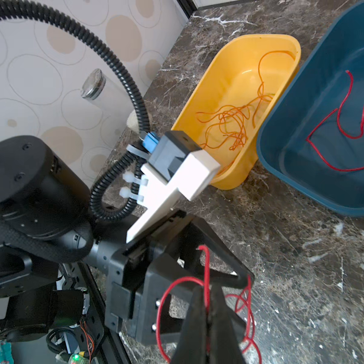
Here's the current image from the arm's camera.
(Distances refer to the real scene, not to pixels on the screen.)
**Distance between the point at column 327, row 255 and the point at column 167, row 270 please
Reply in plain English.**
The distance of the point at column 327, row 255 from the point at column 167, row 270 is about 19.7 cm.

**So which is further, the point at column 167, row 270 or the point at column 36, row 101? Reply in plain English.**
Given the point at column 167, row 270 and the point at column 36, row 101, the farther one from the lens is the point at column 36, row 101.

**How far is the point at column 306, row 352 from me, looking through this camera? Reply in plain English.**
Seen from the camera, the point at column 306, row 352 lies at a depth of 20.8 cm.

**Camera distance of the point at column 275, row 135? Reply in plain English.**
By my estimate, the point at column 275, row 135 is 27.2 cm from the camera.

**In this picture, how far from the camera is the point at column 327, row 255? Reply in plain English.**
The point at column 327, row 255 sits 22.0 cm from the camera.

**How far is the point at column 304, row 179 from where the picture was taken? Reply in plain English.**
The camera sees the point at column 304, row 179 at a depth of 25.9 cm.

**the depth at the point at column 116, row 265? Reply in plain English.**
Relative to the camera, the point at column 116, row 265 sits at a depth of 15.1 cm.

